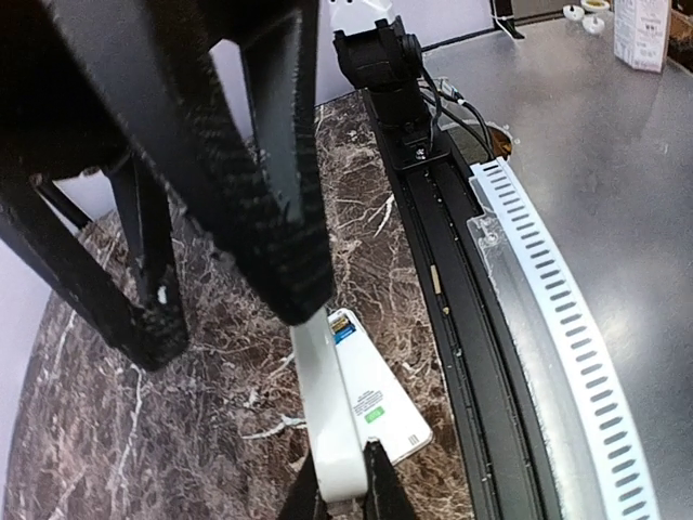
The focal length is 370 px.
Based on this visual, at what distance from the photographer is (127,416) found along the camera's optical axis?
35.7 cm

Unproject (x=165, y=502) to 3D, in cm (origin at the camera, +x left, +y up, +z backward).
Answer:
(16.6, -23.2, -28.0)

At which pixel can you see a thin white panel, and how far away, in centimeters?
(325, 401), 7.4 centimeters

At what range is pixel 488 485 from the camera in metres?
0.209

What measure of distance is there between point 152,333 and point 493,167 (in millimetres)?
372

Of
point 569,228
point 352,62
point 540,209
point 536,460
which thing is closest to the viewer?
point 536,460

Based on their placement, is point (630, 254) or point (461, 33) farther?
point (461, 33)

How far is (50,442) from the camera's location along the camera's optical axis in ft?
1.244

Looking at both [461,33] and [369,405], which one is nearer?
[369,405]

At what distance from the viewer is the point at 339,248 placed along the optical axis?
380mm

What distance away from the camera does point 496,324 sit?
272 millimetres

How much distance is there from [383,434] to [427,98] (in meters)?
0.382

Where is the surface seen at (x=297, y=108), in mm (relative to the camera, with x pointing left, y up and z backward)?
(7, 28, -65)

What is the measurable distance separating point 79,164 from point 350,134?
445mm

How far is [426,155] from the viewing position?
395 mm

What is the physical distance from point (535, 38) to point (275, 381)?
0.637 metres

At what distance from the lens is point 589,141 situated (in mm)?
331

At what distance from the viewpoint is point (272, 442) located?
285mm
